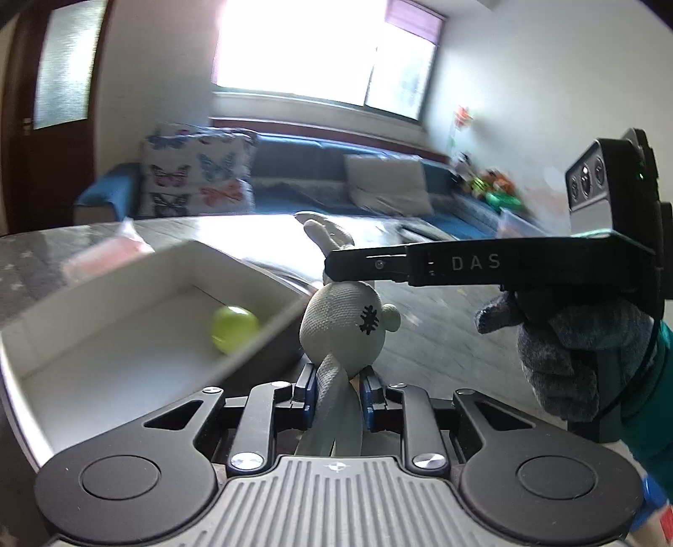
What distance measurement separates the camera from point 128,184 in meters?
1.163

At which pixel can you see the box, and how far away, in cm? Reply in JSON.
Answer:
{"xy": [105, 328], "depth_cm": 27.6}

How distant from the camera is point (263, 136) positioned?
1599 millimetres

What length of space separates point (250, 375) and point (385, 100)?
301.8 cm

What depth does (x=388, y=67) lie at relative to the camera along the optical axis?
231.5 centimetres

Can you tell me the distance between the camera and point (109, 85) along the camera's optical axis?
1.122 m

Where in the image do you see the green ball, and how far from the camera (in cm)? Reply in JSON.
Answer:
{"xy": [234, 328], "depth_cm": 27.6}

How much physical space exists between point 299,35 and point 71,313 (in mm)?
2726

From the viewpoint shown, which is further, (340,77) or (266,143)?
(340,77)

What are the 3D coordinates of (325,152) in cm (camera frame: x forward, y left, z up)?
(179.2, 7.3, 89.8)

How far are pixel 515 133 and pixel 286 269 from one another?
88.25 inches

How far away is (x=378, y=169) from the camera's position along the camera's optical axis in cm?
188.0

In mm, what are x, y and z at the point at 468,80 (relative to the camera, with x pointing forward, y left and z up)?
(2057, -1125, 1876)

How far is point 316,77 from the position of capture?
85.60 inches

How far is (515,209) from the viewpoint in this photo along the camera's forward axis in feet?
6.038

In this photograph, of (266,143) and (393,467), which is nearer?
(393,467)

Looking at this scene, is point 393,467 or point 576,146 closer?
point 393,467

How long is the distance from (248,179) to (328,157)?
1.807 feet

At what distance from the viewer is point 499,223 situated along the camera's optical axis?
1827mm

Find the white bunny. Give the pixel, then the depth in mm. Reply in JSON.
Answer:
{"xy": [343, 324], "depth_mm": 140}
